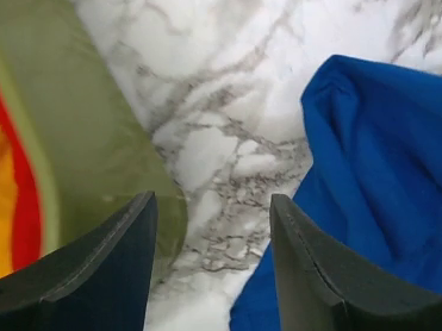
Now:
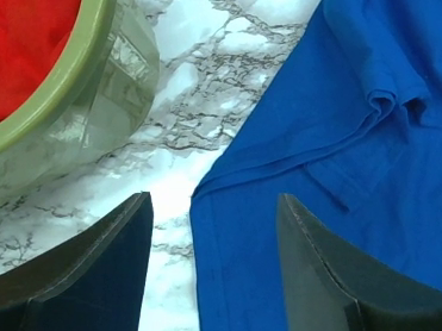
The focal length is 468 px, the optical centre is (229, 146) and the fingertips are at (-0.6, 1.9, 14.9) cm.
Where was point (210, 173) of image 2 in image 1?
[244, 291]
